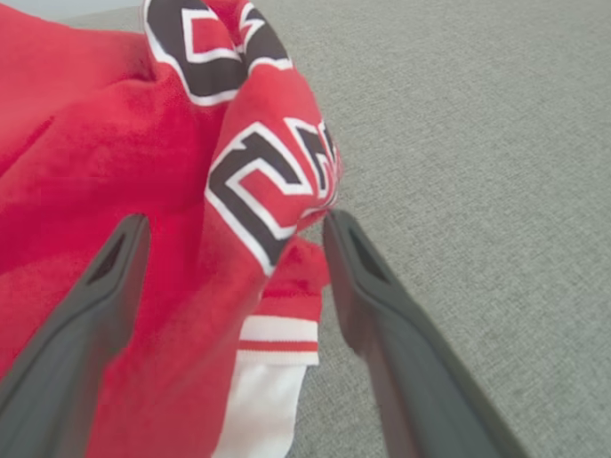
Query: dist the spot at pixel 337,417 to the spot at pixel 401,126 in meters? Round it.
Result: Approx. 0.17 m
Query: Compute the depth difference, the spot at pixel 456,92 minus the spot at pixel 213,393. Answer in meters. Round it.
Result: Approx. 0.19 m
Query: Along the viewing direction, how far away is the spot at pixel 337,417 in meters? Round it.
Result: Approx. 0.16 m
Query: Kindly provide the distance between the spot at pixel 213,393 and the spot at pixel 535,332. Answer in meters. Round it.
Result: Approx. 0.14 m
